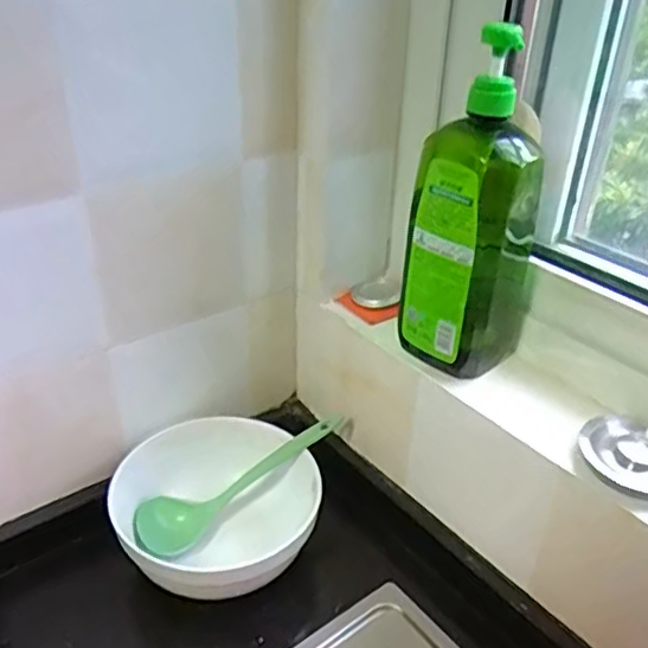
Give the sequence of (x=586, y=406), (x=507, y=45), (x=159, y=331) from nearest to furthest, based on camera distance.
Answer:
(x=507, y=45) < (x=586, y=406) < (x=159, y=331)

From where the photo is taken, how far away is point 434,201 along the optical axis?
550 mm

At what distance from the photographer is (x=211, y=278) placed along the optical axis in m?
0.697

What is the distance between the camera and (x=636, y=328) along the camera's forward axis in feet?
1.834

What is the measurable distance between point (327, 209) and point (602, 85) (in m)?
0.261

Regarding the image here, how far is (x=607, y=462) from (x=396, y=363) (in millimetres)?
209

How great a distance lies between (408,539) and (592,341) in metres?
0.272

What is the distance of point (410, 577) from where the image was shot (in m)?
0.693

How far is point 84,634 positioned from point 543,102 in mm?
615

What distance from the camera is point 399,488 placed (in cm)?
70.6

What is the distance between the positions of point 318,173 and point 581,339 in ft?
0.931

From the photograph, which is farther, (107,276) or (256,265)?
(256,265)

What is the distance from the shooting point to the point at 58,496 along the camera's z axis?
0.672 metres

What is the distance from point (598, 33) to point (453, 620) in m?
0.541

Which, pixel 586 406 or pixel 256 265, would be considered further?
pixel 256 265

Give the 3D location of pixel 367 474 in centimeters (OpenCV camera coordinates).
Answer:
(4.6, 15.9, 72.9)

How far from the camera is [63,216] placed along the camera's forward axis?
55.3cm

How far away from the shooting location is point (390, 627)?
2.094 ft

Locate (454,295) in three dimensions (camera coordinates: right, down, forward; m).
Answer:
(0.108, -0.023, 0.568)

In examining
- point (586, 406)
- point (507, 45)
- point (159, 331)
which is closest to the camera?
point (507, 45)

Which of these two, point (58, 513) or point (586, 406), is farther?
point (58, 513)

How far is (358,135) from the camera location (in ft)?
2.092

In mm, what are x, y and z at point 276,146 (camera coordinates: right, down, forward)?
(-44, -167, 646)
